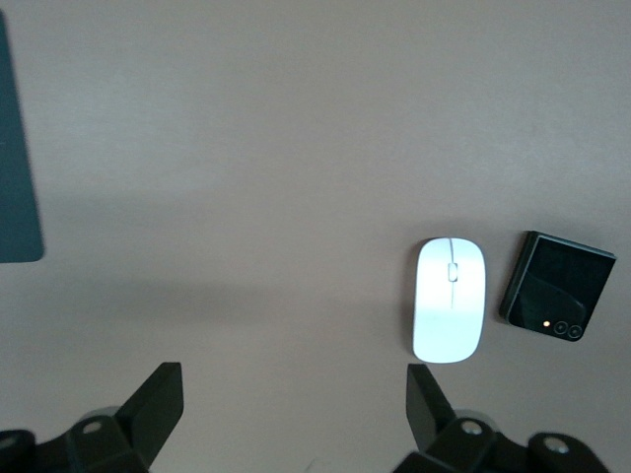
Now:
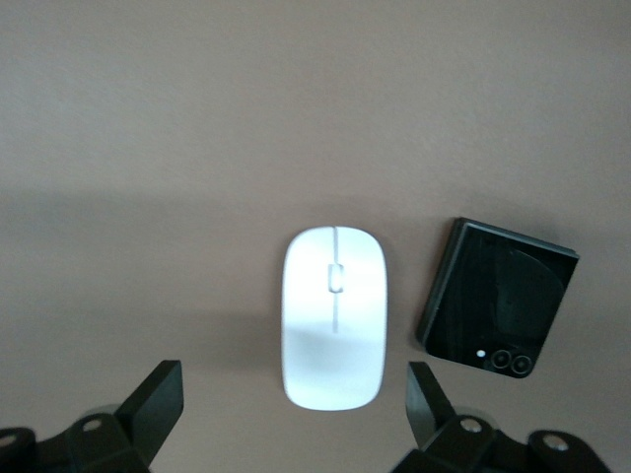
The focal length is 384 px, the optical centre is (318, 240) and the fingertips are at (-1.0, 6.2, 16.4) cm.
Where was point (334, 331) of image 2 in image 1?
[451, 307]
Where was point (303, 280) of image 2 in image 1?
[430, 273]
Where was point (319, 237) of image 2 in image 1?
[440, 245]
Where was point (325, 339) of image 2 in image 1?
[445, 313]
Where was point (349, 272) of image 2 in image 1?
[461, 268]
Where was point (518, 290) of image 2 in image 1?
[573, 280]
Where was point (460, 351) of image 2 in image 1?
[532, 322]
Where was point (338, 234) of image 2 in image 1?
[452, 242]
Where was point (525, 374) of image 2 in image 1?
[578, 338]
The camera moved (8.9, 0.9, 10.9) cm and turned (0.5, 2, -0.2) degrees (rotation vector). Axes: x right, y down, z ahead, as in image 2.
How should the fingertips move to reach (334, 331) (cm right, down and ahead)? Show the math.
Same point in image 1: (451, 307)
Lens distortion: small
Corrected for the turn = (451, 307) rotated by (-0.5, -2, 0.2) degrees = (436, 310)
Disparity in x = 436 - 334 = 102 px
Pixels from centre = 436 - 318 = 118 px
Depth = (focal length * move right - pixels from centre * move ahead) / disparity = (384 * 8.9 - 118 * 10.9) / 102 = (3417.6 - 1286.2) / 102 = 2131.4 / 102 = 20.9 cm
Right of the camera = (x - centre x) * depth / focal length = (334 - 318) * 20.9 / 384 = 0.9 cm
Down from the camera = (y - centre y) * depth / focal length = (331 - 240) * 20.9 / 384 = 5.0 cm
Offset = (right, down, depth) - fingertips = (0.9, 5.0, 20.9) - (-1.0, 6.2, 16.4) = (1.9, -1.2, 4.5) cm
Would closing now pinch that exact spot? no
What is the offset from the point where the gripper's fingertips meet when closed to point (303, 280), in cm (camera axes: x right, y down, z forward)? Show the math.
Same point in image 1: (430, 273)
Lens distortion: small
Corrected for the turn = (430, 273) rotated by (-0.5, -2, 0.2) degrees = (416, 276)
Disparity in x = 416 - 303 = 113 px
Pixels from centre = 416 - 318 = 98 px
Depth = (focal length * move right - pixels from centre * move ahead) / disparity = (384 * 8.9 - 98 * 10.9) / 113 = (3417.6 - 1068.2) / 113 = 2349.4 / 113 = 20.8 cm
Right of the camera = (x - centre x) * depth / focal length = (303 - 318) * 20.8 / 384 = -0.8 cm
Down from the camera = (y - centre y) * depth / focal length = (280 - 240) * 20.8 / 384 = 2.2 cm
Offset = (right, down, depth) - fingertips = (-0.8, 2.2, 20.8) - (-1.0, 6.2, 16.4) = (0.2, -4.0, 4.4) cm
Would closing now pinch that exact spot? no
